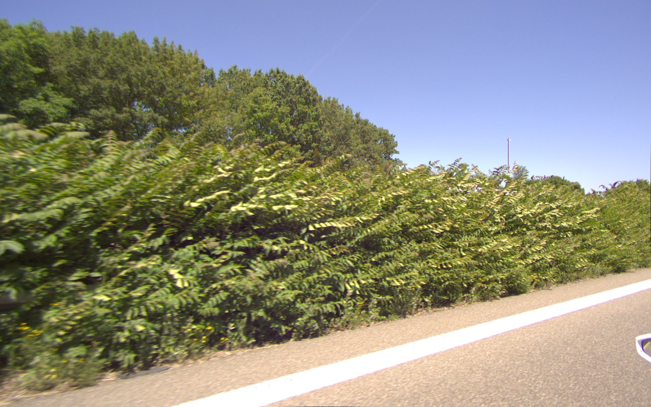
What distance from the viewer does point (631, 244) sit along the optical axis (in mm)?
9191

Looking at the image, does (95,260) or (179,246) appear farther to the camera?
(179,246)

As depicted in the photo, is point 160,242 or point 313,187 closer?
point 160,242

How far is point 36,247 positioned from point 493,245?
6.03 metres

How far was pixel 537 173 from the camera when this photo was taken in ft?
28.8

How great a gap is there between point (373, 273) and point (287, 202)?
4.80 feet

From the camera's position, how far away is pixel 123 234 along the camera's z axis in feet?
11.3

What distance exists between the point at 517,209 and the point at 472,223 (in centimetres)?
183

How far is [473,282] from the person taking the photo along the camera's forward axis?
5.65m

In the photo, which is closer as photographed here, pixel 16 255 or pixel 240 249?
pixel 16 255

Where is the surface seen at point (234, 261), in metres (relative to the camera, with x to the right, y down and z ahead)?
(-1.14, 0.65, 4.07)

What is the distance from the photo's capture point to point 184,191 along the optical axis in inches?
149

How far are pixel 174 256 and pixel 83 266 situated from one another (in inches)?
31.7

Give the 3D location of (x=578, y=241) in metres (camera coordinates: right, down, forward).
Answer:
(5.49, 0.76, 7.32)

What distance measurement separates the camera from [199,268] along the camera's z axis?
3.32 meters

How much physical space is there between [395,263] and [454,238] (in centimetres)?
221

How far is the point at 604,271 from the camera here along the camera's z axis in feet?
27.4

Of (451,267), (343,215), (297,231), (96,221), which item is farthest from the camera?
(451,267)

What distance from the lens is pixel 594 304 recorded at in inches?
208

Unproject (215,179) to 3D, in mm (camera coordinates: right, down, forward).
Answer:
(-1353, -304, 4013)

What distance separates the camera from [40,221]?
3109 millimetres

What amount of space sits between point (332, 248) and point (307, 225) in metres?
0.61

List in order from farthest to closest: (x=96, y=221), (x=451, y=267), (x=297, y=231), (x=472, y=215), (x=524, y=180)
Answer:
(x=524, y=180) → (x=472, y=215) → (x=451, y=267) → (x=297, y=231) → (x=96, y=221)
